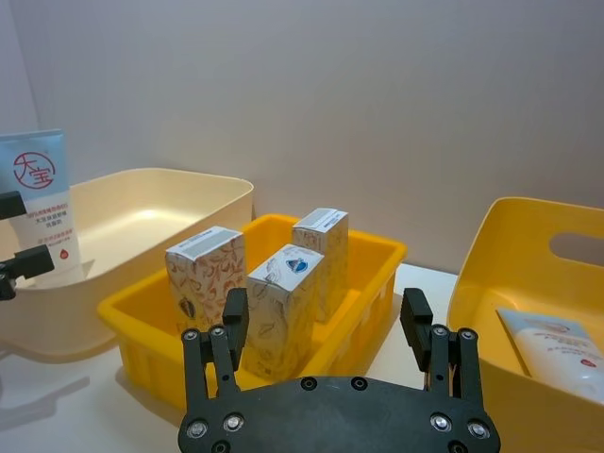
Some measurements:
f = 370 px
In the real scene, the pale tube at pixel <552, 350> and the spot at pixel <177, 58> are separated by 58 centimetres, point to point.
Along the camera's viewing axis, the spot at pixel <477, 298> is 41 centimetres out.
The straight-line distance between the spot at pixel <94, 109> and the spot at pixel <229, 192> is 32 centimetres.
